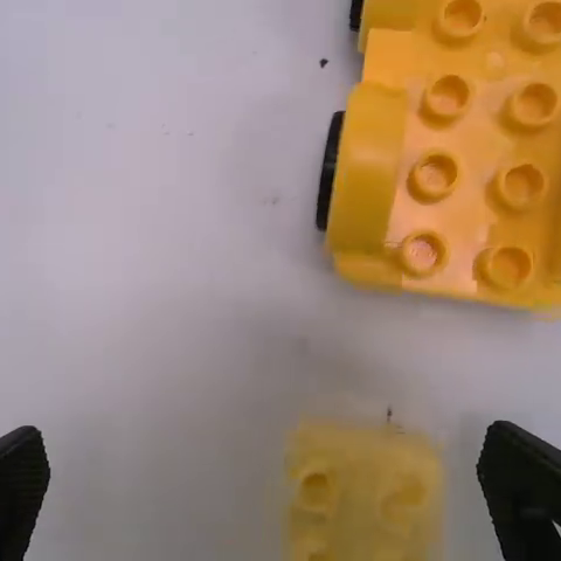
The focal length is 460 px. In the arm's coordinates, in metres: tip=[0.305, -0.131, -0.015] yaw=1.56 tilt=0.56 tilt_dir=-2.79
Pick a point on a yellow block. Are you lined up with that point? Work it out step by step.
Yellow block: pixel (479, 186)
Where the gripper would land: (282, 426)
Error right in the image: about 0.043 m
Error up in the image: about 0.053 m
Image right, in the arm's axes = (cos(yaw), sin(yaw)) = (cos(1.56), sin(1.56)) = (0.011, 1.000)
Image up, in the arm's axes = (-sin(yaw), cos(yaw)) = (-1.000, 0.011)
Move = error right * image right + error up * image up = 0.043 * (0.011, 1.000) + 0.053 * (-1.000, 0.011) = (-0.053, 0.044) m
New position = tip + move = (0.305, -0.131) + (-0.053, 0.044) = (0.252, -0.087) m
Distance to move = sqrt((-0.053)^2 + 0.044^2) = 0.069 m
Lined up (within 0.02 m)? 0.069 >= 0.02, so no
